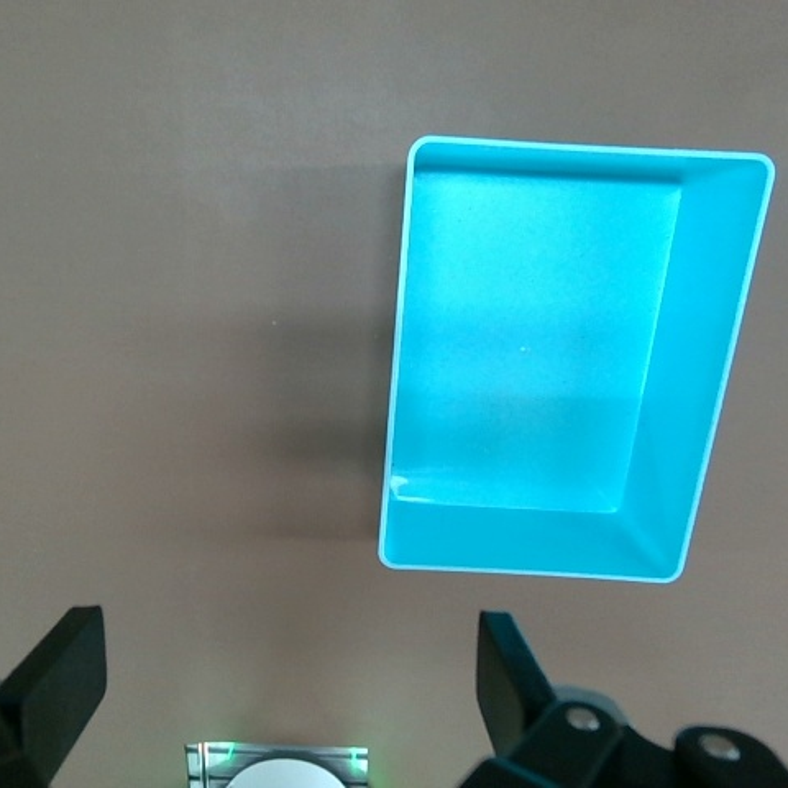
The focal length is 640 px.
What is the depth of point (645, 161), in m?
0.448
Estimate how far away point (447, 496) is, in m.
0.588
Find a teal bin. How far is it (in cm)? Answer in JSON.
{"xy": [577, 274], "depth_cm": 52.9}
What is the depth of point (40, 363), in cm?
56.6
